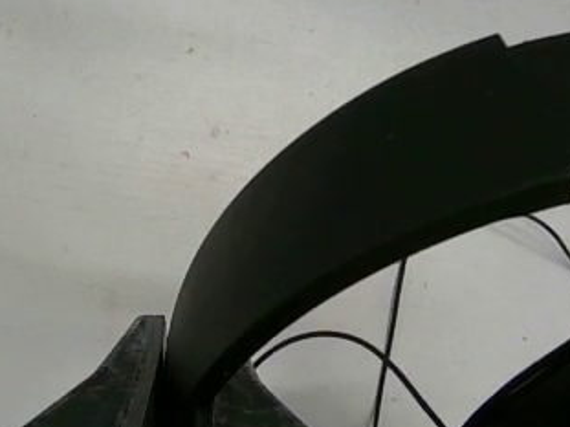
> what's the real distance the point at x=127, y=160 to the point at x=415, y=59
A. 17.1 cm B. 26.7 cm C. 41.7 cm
A
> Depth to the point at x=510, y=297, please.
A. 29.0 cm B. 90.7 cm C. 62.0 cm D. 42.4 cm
D
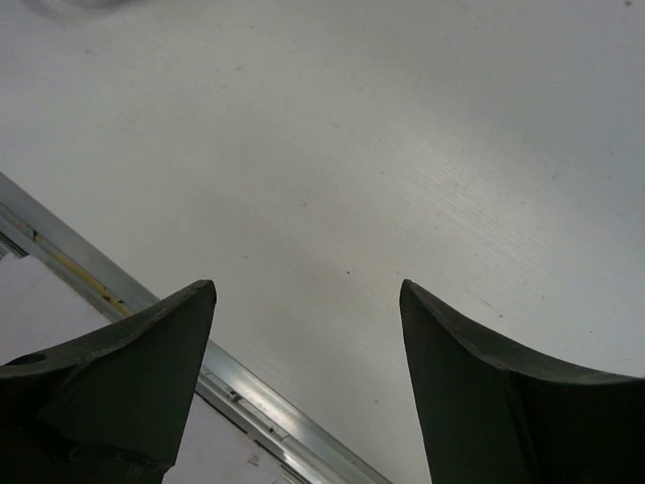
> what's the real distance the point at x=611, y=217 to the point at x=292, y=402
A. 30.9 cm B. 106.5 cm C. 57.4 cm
A
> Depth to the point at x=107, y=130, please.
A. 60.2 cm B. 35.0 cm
B
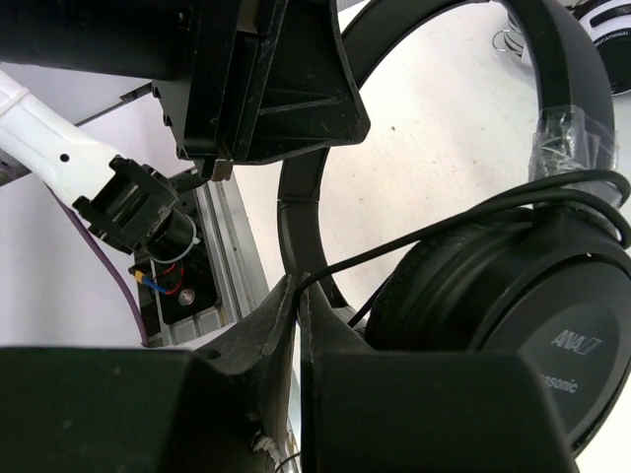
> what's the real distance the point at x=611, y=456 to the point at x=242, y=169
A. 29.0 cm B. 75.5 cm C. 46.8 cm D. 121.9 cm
C
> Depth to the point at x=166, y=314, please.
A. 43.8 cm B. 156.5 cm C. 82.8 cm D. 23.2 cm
A
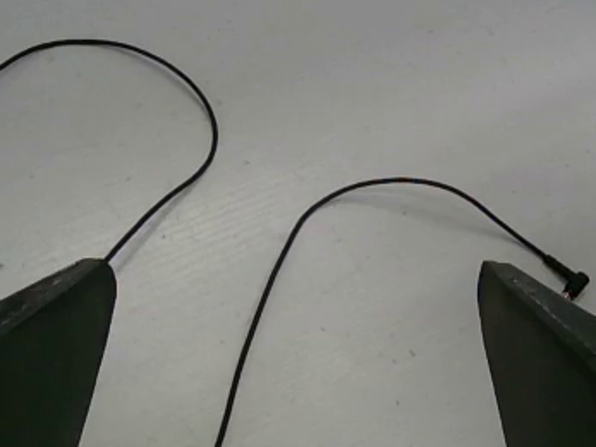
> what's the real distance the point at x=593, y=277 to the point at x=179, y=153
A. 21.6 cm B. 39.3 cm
A
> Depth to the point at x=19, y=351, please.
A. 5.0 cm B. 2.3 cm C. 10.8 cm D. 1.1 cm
C
